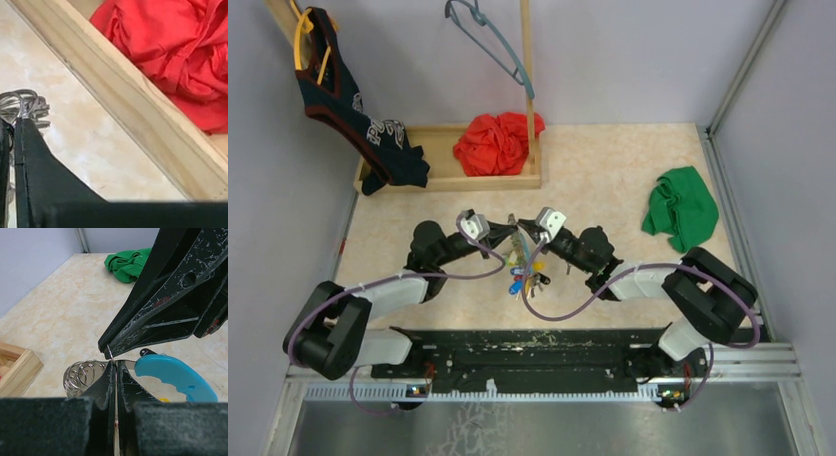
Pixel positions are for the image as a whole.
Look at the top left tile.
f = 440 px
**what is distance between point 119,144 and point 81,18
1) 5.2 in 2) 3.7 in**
1

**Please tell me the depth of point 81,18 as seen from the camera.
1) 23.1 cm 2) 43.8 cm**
2

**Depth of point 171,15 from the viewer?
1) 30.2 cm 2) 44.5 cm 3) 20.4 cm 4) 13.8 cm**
2

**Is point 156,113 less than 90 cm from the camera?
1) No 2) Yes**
2

